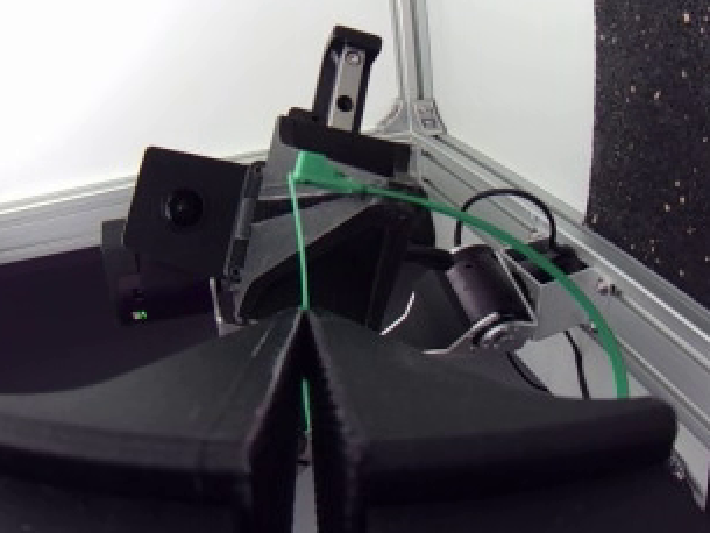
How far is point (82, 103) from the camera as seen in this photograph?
614 millimetres

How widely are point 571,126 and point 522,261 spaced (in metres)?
0.137

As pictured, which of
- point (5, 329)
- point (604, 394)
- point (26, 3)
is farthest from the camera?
point (5, 329)

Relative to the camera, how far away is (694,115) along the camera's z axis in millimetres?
290

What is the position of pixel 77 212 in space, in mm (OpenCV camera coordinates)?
(-377, -64, 651)

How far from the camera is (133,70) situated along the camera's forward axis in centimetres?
61.7

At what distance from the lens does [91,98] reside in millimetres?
615

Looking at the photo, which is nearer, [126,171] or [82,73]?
[82,73]

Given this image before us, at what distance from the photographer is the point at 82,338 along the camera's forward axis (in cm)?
166.8

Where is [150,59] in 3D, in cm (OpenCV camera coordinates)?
(-26.8, -26.7, 61.7)

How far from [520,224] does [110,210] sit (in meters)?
0.521

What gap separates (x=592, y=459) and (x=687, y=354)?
13.96 inches

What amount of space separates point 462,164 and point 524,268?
22.9 cm

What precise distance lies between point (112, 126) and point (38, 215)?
0.164 m

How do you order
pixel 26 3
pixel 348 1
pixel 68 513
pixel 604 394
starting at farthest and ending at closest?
1. pixel 348 1
2. pixel 26 3
3. pixel 604 394
4. pixel 68 513

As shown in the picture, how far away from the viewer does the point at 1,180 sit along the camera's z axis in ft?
2.040

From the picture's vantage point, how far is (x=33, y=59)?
0.563 meters

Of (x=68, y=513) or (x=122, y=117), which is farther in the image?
(x=122, y=117)

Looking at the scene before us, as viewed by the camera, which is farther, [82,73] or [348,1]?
[348,1]

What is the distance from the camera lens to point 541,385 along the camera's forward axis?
1.996 feet

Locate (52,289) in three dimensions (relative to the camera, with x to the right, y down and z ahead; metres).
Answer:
(-1.120, 0.123, 1.751)

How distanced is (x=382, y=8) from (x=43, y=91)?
48.8 cm

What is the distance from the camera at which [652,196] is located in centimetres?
35.3
